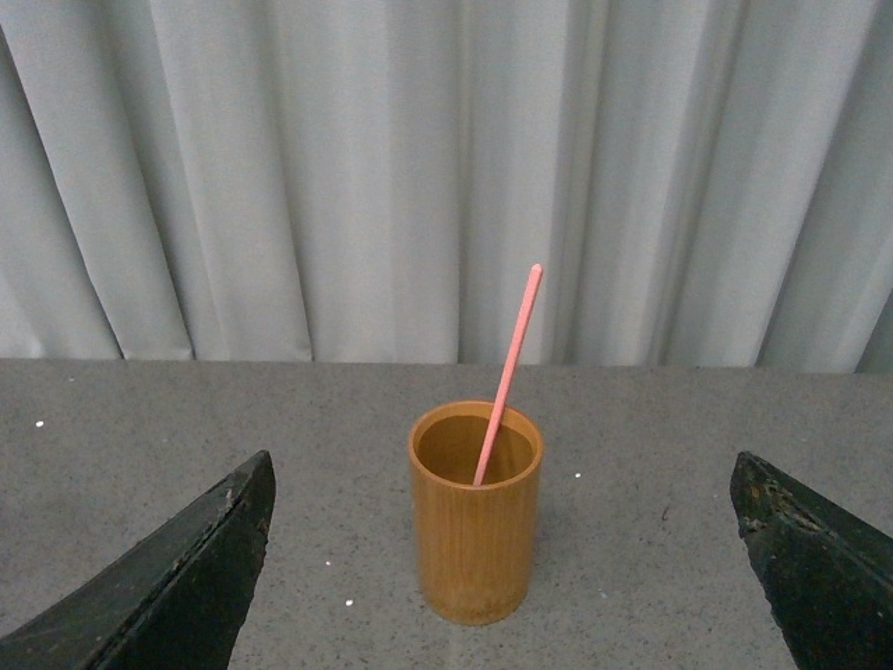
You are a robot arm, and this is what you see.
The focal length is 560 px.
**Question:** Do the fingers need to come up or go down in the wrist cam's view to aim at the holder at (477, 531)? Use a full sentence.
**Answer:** Pointing the TCP at the holder means moving it in the image down.

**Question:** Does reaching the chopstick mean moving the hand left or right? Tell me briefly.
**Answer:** Measured against the claw, the chopstick lies right.

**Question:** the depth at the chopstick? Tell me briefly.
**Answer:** The scene depth at the chopstick is 36.0cm.

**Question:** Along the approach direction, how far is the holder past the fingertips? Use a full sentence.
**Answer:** Looking down the gripper's axis, the fingertips are behind the holder by 15.0cm.

